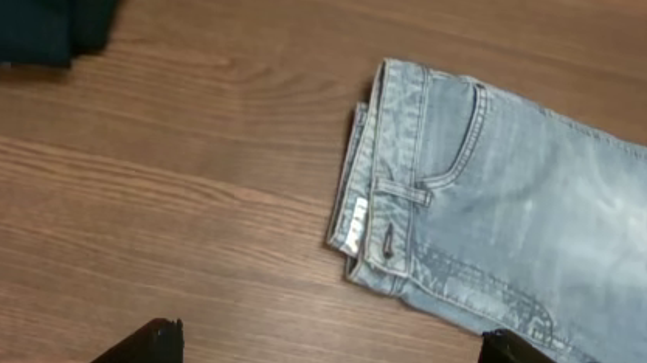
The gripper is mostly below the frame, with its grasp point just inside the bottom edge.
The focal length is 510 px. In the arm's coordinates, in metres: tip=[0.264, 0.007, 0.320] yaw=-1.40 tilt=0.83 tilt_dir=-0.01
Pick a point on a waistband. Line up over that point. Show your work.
Waistband: at (373, 183)
Going straight down, the gripper lands at: (253, 352)
Offset right in the image ≈ 0.093 m
Offset up in the image ≈ 0.137 m
Image right, in the arm's axes = (cos(yaw), sin(yaw)) = (cos(-1.40), sin(-1.40)) = (0.170, -0.985)
Image up, in the arm's axes = (-sin(yaw), cos(yaw)) = (0.985, 0.170)
Move = offset right × image right + offset up × image up = 0.093 × (0.170, -0.985) + 0.137 × (0.985, 0.170) = (0.151, -0.068) m
Target = tip + move = (0.264, 0.007) + (0.151, -0.068) = (0.415, -0.061) m
Length of the move = √(0.151² + (-0.068)²) = 0.166 m
Lined up before the move (within 0.02 m)? 0.166 ≥ 0.02, so no
